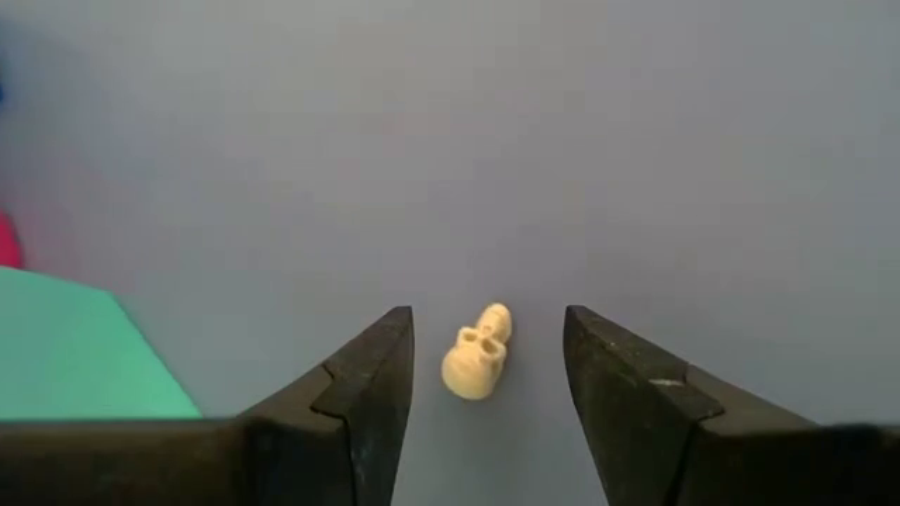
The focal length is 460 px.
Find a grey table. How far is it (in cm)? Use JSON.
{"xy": [564, 141], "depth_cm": 13.1}
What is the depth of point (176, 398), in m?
0.16
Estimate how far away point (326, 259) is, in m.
0.15
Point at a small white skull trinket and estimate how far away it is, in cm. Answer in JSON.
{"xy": [478, 356], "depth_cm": 11.7}
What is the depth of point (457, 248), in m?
0.14
